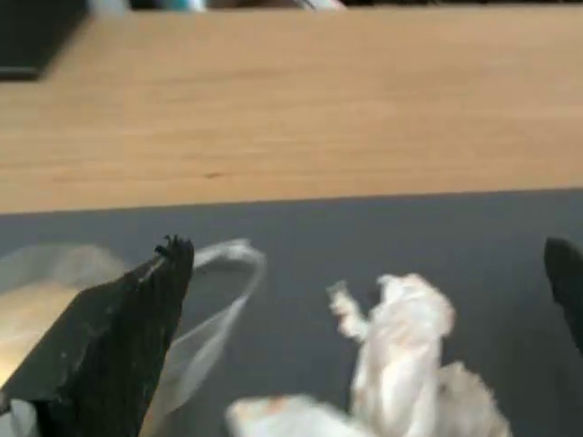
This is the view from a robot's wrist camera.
Q: Looking at this photo, what's the depth of point (x=104, y=113) in inches?
A: 13.9
Q: depth from camera for the crumpled white tissue at (x=385, y=422)
(Unit: inches)
A: 5.9
Q: How much farther than point (x=514, y=299) is point (x=382, y=16) from the camera in inches?
A: 9.8
Q: point (x=332, y=388) further from lens than point (x=153, y=70)
True or false?
A: False.
Q: Give me the depth of point (x=248, y=156). (Unit: inches)
A: 12.2
Q: Length of the straight line joining point (x=382, y=16) and point (x=104, y=113) in inches?
A: 10.8
